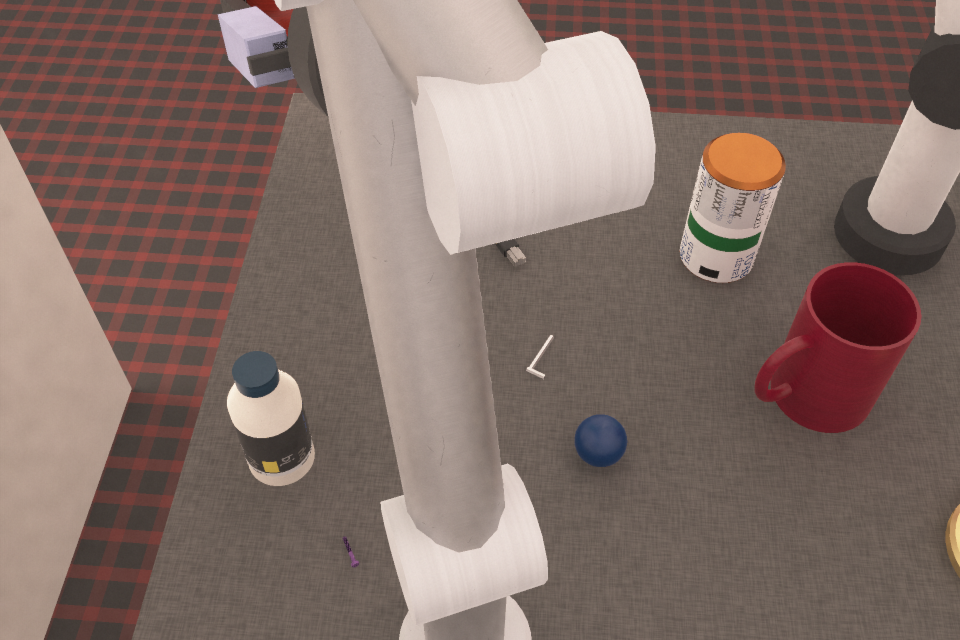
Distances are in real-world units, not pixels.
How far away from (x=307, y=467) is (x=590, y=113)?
1.599 ft

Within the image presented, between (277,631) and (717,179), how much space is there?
0.472 m

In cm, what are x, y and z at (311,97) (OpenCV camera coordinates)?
(-7.9, -10.5, 46.5)

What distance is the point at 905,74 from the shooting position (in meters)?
2.002

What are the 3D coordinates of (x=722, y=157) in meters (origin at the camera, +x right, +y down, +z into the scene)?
(0.194, -0.130, 0.791)

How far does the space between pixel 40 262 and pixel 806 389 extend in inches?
36.53

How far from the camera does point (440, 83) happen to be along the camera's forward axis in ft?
1.082

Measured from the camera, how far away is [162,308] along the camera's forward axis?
5.342ft

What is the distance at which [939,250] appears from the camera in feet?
2.806

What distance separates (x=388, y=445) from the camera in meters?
0.769

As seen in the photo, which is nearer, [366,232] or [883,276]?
[366,232]

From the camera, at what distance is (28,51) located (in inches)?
80.29

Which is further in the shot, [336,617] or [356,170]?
[336,617]

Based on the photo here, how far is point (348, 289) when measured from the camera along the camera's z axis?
0.864 m

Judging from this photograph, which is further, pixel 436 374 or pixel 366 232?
pixel 436 374

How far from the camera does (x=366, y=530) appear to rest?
2.378 feet

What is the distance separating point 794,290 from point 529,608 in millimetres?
375
